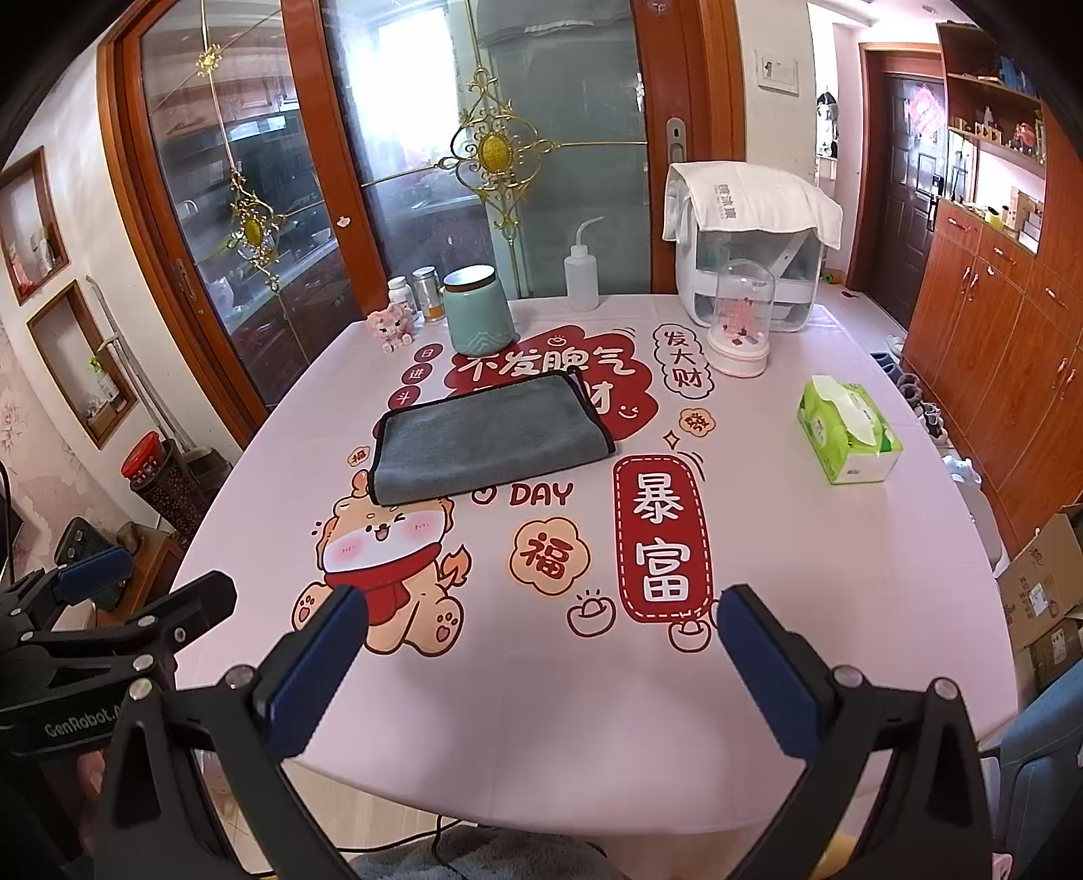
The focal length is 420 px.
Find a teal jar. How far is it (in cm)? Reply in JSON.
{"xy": [475, 304], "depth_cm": 62.1}
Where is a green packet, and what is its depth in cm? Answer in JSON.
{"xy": [855, 444], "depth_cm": 38.2}
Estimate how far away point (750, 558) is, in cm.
37.7
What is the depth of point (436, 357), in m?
0.715
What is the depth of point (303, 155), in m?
0.646
